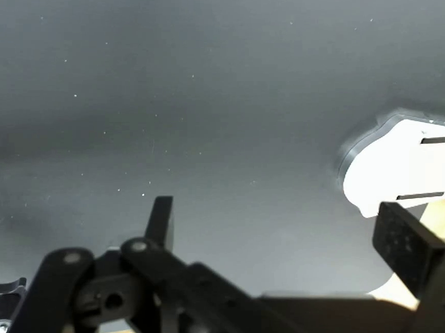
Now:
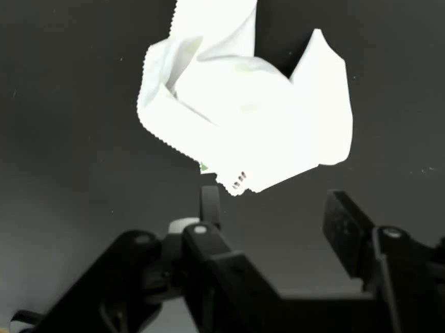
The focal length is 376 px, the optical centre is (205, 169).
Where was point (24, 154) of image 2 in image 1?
[36, 232]
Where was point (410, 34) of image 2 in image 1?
[220, 128]
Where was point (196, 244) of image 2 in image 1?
on the gripper
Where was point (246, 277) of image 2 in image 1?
on the gripper
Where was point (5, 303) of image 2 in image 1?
hidden
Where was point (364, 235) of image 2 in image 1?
on the gripper
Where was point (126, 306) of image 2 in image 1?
on the gripper
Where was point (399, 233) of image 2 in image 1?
on the gripper
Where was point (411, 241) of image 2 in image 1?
on the gripper
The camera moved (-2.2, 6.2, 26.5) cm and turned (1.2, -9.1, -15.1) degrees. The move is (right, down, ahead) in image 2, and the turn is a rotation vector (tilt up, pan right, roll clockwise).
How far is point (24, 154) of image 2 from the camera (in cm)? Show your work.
Match in image 1: (36, 232)
Lens distortion: small
Without the rotation = (36, 232) rotated by (-1.2, 9.1, 15.1) degrees = (92, 200)
Disparity in x = 92 − 24 = 68 px
Pixels from centre = 92 − 205 = -113 px
Depth = (focal length × move right − pixels from centre × move ahead) ÷ disparity = (376 × (-2.2) − (-113) × 26.5) ÷ 68 = (-827.2 − (-2994.5)) ÷ 68 = 2167.3 ÷ 68 = 31.9 cm
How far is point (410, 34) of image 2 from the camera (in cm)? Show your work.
Match in image 1: (220, 128)
Lens distortion: small
Without the rotation = (220, 128) rotated by (-1.2, 9.1, 15.1) degrees = (289, 148)
Disparity in x = 289 − 410 = -121 px
Pixels from centre = 289 − 205 = 84 px
Depth = (focal length × move right − pixels from centre × move ahead) ÷ disparity = (376 × (-2.2) − 84 × 26.5) ÷ (-121) = (-827.2 − 2226) ÷ (-121) = -3053.2 ÷ (-121) = 25.2 cm
